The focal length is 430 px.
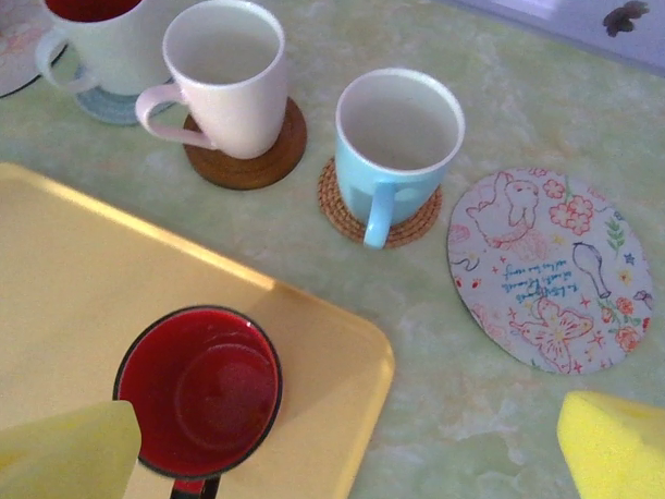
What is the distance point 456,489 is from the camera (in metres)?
0.288

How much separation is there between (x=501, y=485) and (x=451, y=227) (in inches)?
7.76

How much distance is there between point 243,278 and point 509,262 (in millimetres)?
219

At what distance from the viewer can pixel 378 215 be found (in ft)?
0.831

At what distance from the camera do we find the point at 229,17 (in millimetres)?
306

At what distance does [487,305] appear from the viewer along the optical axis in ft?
1.098

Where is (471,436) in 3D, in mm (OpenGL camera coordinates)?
(100, -134, -301)

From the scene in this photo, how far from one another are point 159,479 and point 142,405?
7.4 centimetres

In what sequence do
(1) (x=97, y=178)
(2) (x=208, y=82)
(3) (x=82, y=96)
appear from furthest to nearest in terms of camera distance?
(3) (x=82, y=96), (1) (x=97, y=178), (2) (x=208, y=82)

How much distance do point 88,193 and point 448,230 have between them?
1.014 feet

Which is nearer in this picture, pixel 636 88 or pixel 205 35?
pixel 205 35

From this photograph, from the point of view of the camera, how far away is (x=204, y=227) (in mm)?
355

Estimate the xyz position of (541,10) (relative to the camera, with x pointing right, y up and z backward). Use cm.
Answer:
(23.2, 26.6, -46.2)

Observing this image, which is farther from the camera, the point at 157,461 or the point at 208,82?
the point at 208,82

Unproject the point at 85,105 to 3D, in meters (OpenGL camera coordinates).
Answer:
(-0.227, 0.132, -0.390)

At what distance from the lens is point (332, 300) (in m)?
0.335

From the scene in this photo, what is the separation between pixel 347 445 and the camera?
293 mm

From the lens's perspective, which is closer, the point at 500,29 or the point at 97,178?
the point at 97,178

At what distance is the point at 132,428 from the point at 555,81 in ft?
1.584

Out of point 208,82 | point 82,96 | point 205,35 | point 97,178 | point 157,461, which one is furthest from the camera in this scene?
point 82,96

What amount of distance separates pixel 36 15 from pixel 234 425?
1.475ft

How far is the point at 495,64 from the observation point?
1.426 ft

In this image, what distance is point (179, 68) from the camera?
29.4 cm
